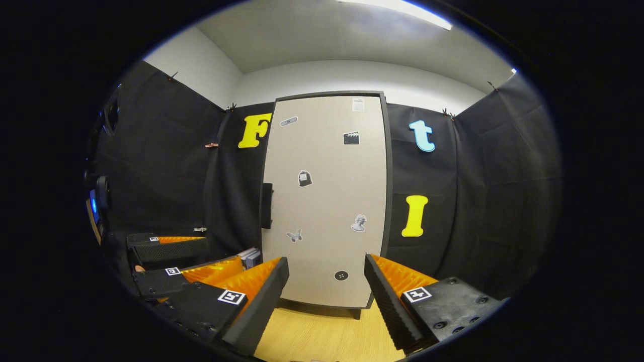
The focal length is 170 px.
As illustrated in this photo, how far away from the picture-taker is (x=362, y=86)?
1109mm

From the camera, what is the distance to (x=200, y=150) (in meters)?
0.903

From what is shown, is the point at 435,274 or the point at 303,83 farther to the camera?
the point at 303,83

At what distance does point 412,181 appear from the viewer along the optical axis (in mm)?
928

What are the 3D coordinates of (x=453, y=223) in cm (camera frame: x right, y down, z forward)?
(92.3, 30.9, 83.9)

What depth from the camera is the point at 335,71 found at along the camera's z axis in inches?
45.93

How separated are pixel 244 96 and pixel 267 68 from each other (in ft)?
1.692

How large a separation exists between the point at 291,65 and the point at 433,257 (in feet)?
7.632

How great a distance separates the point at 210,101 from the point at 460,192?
81.79 inches

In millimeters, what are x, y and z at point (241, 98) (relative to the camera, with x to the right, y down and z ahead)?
(-773, -932, 1192)

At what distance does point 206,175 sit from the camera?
0.947 meters

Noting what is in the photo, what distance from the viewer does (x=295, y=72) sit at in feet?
3.960

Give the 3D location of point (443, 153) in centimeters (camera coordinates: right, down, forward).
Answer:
(88.0, -26.6, 92.8)

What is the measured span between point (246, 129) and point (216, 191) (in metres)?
0.535

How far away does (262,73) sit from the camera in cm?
123.6

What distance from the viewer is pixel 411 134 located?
3.179 ft

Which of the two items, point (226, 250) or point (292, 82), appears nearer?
point (226, 250)

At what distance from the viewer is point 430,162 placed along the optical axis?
0.932 meters

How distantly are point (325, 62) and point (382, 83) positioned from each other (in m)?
0.659

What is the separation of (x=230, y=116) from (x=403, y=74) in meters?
1.654
